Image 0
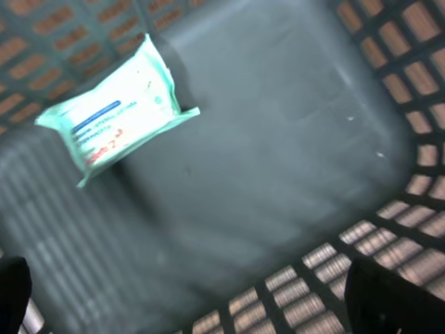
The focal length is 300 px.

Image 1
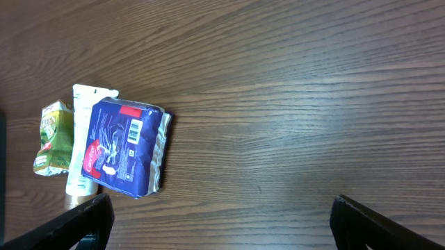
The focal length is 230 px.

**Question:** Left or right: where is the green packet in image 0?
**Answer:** left

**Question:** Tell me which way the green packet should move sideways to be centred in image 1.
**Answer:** right

